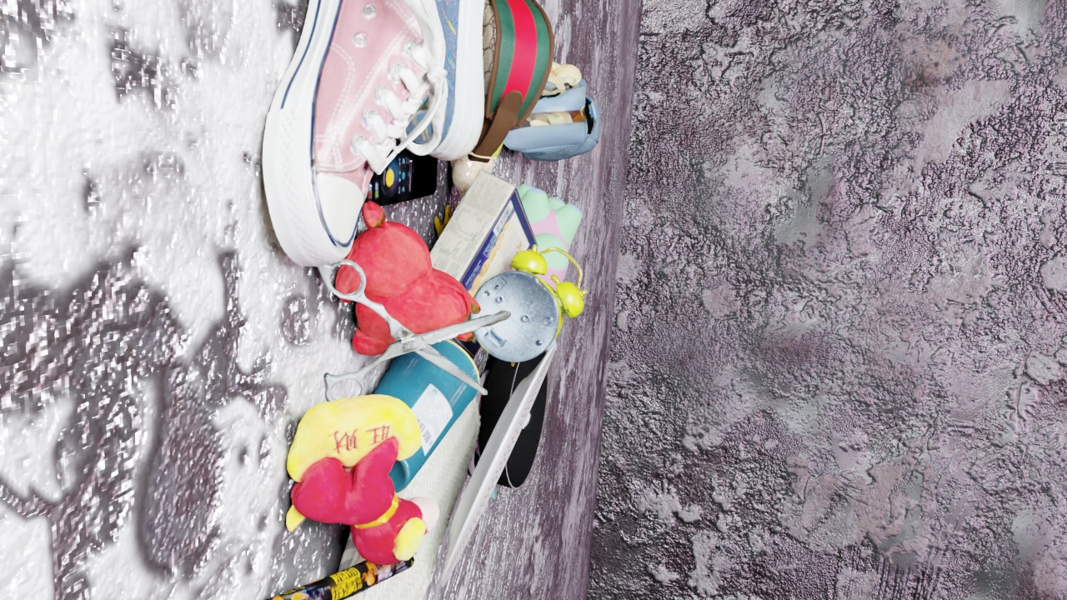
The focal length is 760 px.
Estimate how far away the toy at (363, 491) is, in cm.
52.0
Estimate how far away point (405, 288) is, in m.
0.52
